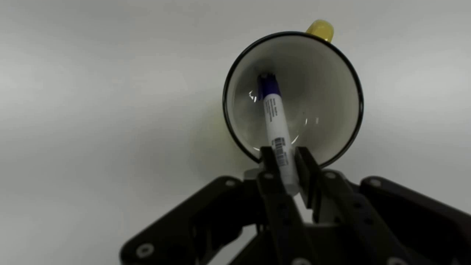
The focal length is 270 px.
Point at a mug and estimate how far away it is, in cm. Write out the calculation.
Position in the image: (293, 54)
Edge pixels: (225, 122), (359, 82)
Size in the image = √((359 − 225)² + (122 − 82)²) = 140 px
Real size ≈ 9.6 cm
Distance from the camera = focal length × real size / size in the image = 270 × 9.6 / 140 = 18.5 cm
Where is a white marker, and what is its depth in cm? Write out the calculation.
Position in the image: (275, 119)
Edge pixels: (268, 137), (288, 132)
Size in the image = √((288 − 268)² + (137 − 132)²) = 21 px
Real size ≈ 1.4 cm
Distance from the camera = focal length × real size / size in the image = 270 × 1.4 / 21 = 18.0 cm
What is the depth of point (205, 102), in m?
0.26
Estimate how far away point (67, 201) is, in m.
0.24
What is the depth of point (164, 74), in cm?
25.8
